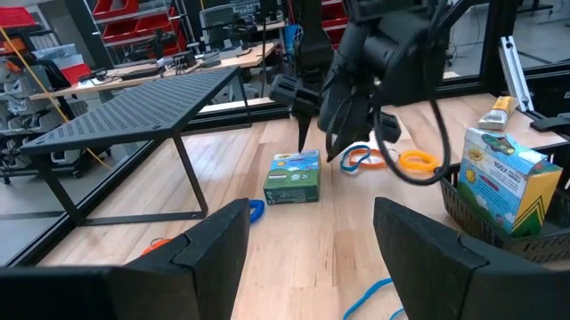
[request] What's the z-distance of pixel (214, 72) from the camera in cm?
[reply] 57.6cm
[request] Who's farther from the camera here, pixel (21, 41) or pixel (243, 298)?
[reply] pixel (21, 41)
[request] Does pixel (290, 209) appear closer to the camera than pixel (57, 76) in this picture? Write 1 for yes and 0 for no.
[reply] 1
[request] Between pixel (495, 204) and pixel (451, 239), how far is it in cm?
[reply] 22.4cm
